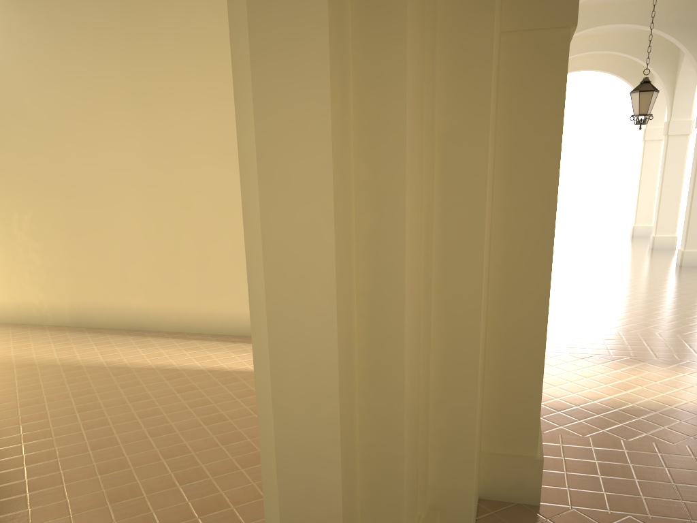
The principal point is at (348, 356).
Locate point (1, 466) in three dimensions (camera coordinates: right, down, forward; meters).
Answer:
(-3.40, 1.08, 5.85)

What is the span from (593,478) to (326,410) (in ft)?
11.5

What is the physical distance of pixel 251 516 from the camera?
4.90 meters

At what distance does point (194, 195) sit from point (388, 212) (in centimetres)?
775

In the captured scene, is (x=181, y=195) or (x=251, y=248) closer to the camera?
(x=251, y=248)

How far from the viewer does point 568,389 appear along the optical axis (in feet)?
24.7

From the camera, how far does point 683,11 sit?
1474 cm

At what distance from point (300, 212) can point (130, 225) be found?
8.65 meters

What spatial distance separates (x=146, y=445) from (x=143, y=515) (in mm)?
1407

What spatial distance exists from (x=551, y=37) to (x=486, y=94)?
1.15 meters

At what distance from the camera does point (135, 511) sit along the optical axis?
501 centimetres

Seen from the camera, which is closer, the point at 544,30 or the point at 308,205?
the point at 308,205

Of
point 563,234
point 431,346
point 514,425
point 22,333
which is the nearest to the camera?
point 431,346

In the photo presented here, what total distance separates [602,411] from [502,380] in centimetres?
268

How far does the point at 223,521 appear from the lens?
4.84m

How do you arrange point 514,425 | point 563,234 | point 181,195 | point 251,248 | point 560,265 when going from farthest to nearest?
point 563,234 > point 560,265 > point 181,195 > point 514,425 > point 251,248

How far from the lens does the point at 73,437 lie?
6469 mm

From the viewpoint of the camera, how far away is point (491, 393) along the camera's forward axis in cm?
484

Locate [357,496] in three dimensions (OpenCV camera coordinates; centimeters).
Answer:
(5, 78, 333)

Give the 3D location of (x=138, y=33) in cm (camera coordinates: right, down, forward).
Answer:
(-328, -506, 932)

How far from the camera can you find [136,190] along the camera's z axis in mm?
10123

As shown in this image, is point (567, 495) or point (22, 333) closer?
point (567, 495)

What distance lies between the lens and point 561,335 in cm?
996
